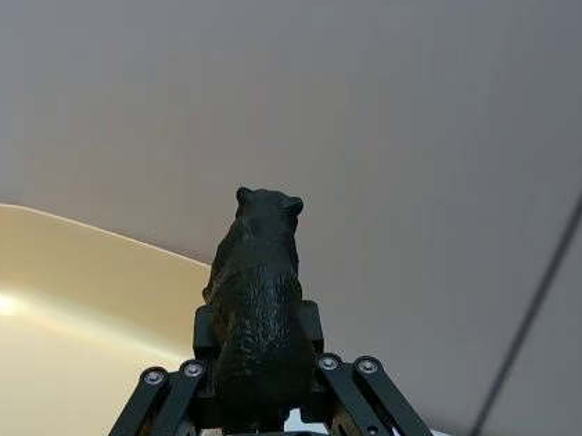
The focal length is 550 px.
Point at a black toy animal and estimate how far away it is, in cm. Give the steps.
Position in the image: (252, 291)
Edge pixels: (209, 312), (299, 305)
Size in the image = √((299 - 209)² + (312 - 305)²) = 90 px
True size ≈ 2.5 cm
Depth = focal length · true size / size in the image = 550 · 2.5 / 90 = 15.3 cm
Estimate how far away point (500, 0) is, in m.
0.27
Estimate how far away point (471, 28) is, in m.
0.28
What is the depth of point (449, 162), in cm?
31.0
